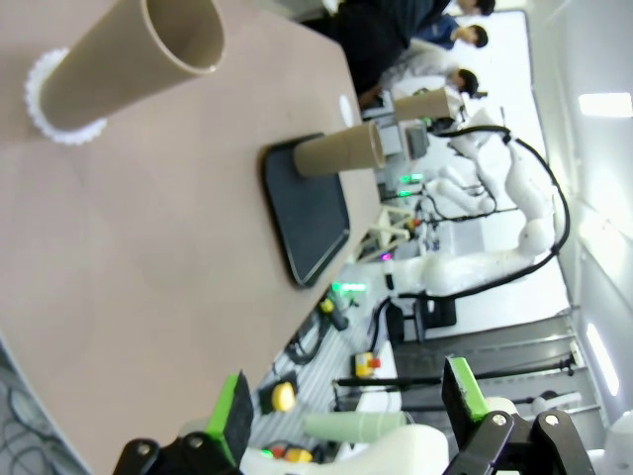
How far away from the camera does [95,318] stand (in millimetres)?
277

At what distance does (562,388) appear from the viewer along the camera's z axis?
122.10 inches

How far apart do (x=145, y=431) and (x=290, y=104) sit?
62.2 centimetres

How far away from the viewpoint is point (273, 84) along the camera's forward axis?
63.3 centimetres

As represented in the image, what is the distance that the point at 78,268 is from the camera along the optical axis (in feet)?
0.874

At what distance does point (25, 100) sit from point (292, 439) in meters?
0.880

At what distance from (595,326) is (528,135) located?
2.505 meters

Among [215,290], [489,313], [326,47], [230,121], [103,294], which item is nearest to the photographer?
[103,294]

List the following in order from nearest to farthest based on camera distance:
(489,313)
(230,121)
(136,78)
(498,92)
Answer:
1. (136,78)
2. (230,121)
3. (498,92)
4. (489,313)

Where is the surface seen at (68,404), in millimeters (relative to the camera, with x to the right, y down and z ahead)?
(-210, 136, 232)

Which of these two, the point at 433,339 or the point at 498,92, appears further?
the point at 433,339

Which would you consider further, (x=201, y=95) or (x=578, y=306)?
(x=578, y=306)

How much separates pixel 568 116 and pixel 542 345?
2766 millimetres

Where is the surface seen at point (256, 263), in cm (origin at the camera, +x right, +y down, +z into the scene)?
(-8.7, 3.0, 52.5)

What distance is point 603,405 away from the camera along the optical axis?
281.7cm

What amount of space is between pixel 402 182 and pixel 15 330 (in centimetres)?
280.3

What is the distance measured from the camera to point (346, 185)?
951 millimetres

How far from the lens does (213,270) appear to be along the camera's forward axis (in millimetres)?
436

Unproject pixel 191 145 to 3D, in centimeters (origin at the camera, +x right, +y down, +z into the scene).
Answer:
(-15.5, -12.1, 42.0)

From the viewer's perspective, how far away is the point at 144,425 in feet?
0.991

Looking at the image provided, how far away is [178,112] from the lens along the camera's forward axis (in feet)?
1.314

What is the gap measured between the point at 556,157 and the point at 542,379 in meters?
2.657

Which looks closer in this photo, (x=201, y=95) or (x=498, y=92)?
(x=201, y=95)
